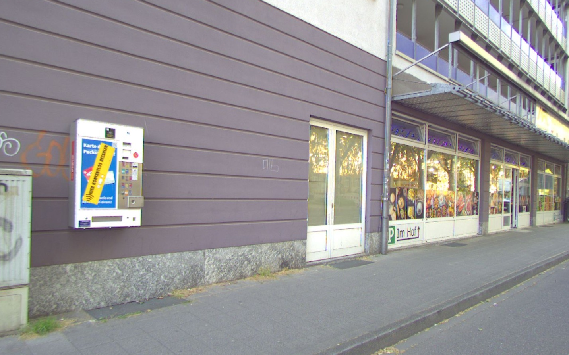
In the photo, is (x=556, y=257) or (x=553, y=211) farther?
(x=553, y=211)

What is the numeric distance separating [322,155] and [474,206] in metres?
7.50

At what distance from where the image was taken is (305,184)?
21.3ft

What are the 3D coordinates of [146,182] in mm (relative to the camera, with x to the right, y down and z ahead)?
(-1595, 51, 4461)

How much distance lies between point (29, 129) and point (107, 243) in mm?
1338

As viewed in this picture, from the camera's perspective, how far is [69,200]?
3.87 meters

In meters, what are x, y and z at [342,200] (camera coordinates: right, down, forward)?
(1.09, 0.42, 7.53)

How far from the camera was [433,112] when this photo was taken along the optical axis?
32.7 ft

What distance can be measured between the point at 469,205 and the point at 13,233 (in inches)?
469

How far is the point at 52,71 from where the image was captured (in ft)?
12.4

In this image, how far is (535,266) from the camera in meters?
7.85

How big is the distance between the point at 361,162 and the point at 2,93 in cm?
614

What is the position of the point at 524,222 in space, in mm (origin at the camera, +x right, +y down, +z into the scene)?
(9737, 1771, 16542)

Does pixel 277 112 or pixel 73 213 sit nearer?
pixel 73 213

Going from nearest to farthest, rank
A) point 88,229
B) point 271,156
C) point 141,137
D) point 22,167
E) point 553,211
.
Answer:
point 22,167, point 88,229, point 141,137, point 271,156, point 553,211

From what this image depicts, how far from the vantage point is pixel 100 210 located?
3824 mm

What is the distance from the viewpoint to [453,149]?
441 inches

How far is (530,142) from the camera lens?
15604 mm

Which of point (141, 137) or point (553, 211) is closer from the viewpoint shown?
point (141, 137)

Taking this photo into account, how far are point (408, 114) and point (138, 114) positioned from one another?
6.76m

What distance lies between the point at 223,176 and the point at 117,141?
5.42 feet

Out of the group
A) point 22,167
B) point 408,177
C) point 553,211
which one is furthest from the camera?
point 408,177

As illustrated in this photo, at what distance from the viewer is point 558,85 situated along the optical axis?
20.6 m
